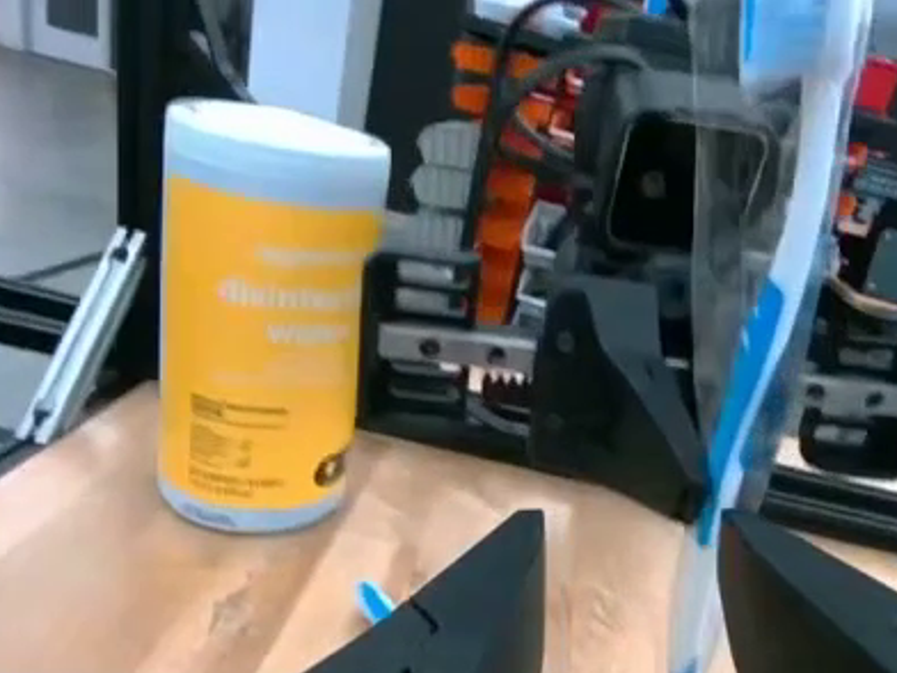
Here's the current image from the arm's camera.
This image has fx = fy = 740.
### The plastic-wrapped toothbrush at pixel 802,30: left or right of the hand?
right

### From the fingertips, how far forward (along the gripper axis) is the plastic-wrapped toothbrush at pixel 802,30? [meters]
0.030 m

